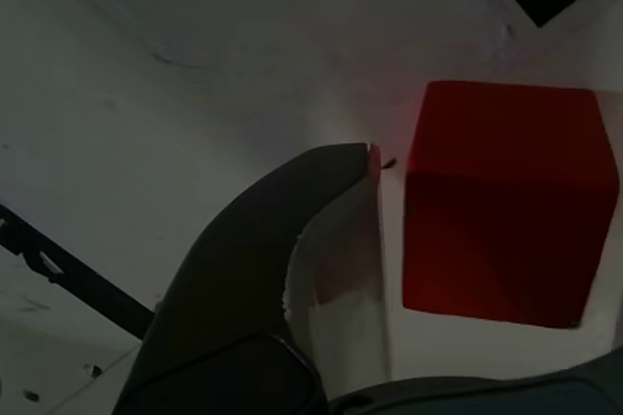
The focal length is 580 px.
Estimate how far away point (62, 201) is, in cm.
19.1
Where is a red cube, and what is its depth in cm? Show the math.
Location: (504, 204)
Opposite edges: (405, 198), (613, 211)
Size in the image = √((613 - 405)² + (211 - 198)²) = 208 px
Actual size ≈ 3.8 cm
Distance from the camera = focal length · actual size / size in the image = 580 · 3.8 / 208 = 10.6 cm
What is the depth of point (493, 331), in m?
0.190
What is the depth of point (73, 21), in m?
0.150
